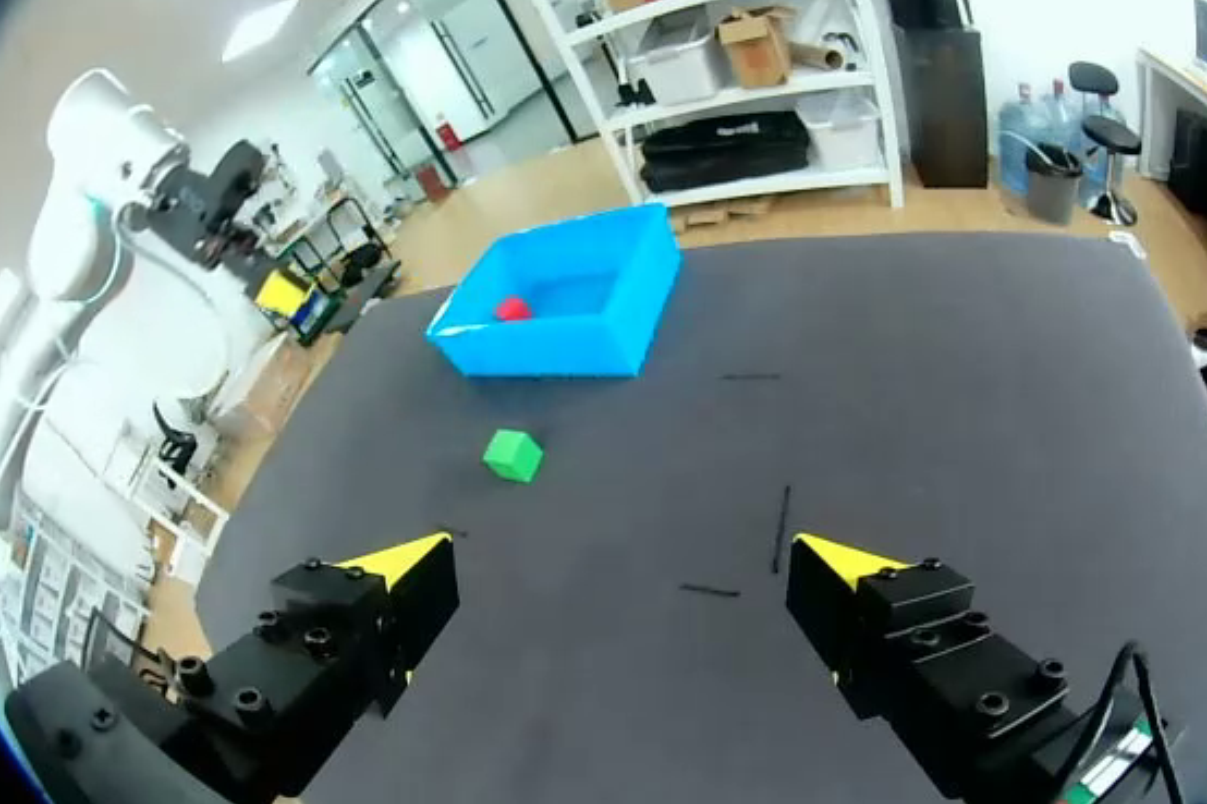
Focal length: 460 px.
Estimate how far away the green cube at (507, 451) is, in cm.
37.1
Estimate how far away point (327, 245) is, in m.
3.423
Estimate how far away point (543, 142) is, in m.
3.514
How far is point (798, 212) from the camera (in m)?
1.705
